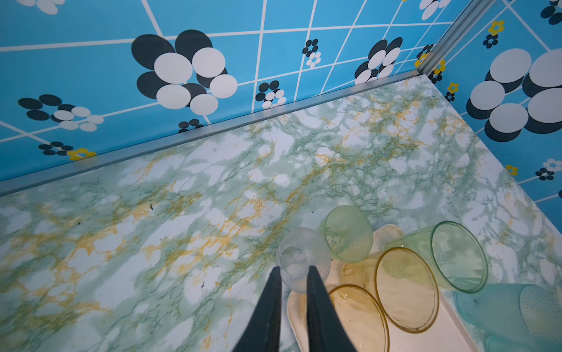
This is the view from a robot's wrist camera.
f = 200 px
If you stood in front of the camera, facing it, which way, left or right, would you turn your head to look straight at the tray at pixel column 447, row 336?
left
Which way should the gripper move sideways to bump into the dimpled pale green tumbler at pixel column 346, row 230, right or left, from the camera's view?
right
